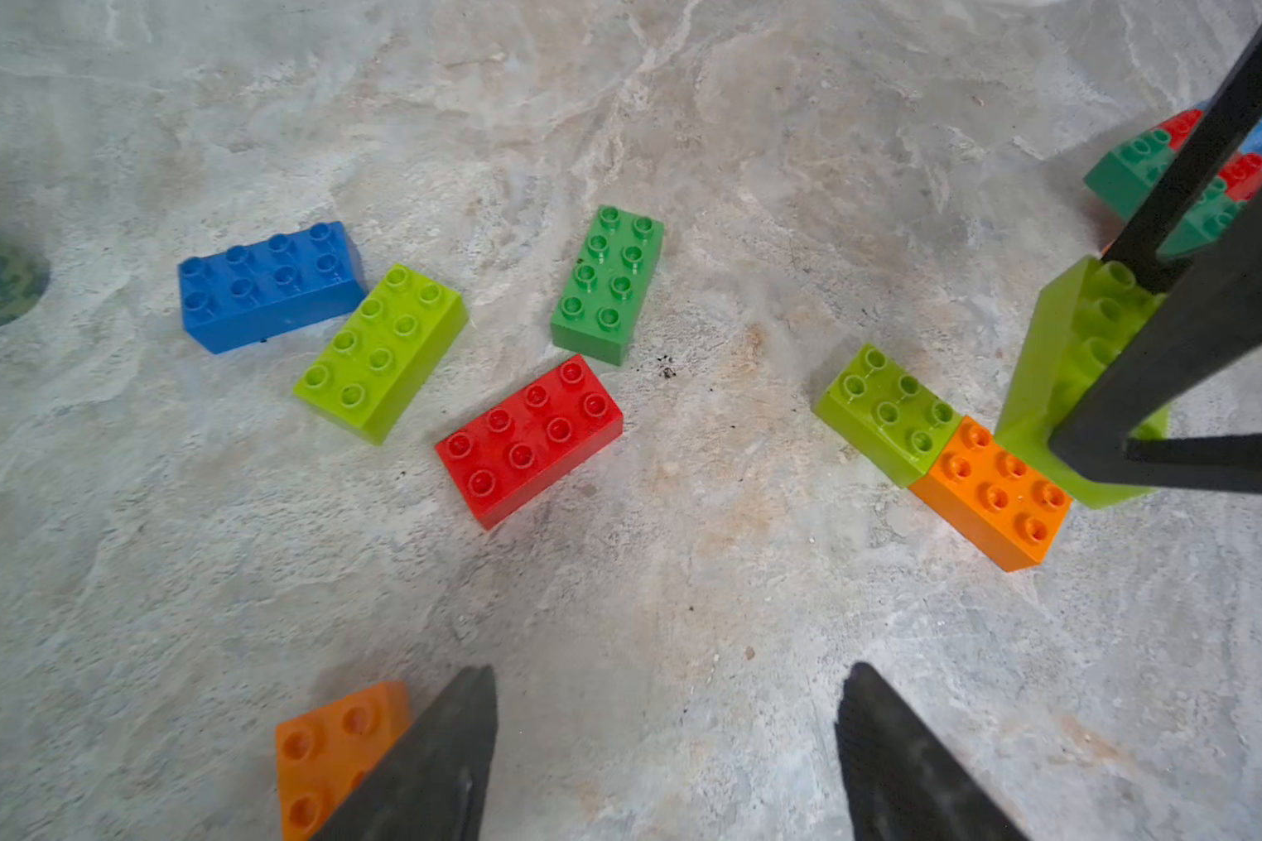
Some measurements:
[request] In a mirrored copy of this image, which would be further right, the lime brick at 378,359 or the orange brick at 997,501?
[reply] the lime brick
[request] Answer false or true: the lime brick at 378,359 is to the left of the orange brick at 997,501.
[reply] true
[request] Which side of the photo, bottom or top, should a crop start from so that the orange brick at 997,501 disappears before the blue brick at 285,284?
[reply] bottom
